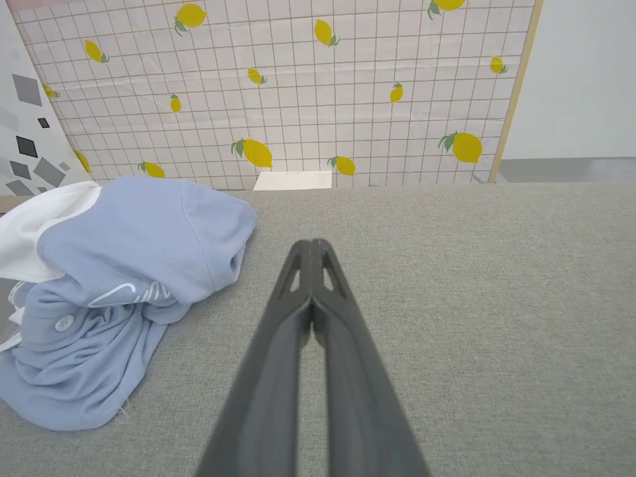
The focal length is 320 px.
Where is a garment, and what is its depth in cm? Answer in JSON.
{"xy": [122, 284], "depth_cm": 21.6}
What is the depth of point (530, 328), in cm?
23.4
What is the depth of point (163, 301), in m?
0.260
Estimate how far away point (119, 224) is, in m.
0.241
